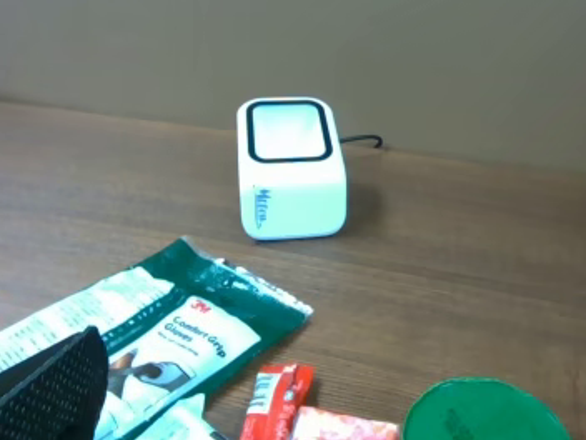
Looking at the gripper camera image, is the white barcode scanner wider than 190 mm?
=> no
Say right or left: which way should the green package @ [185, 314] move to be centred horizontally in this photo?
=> right
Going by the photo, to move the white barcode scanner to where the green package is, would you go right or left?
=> left
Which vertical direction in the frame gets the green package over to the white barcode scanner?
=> up
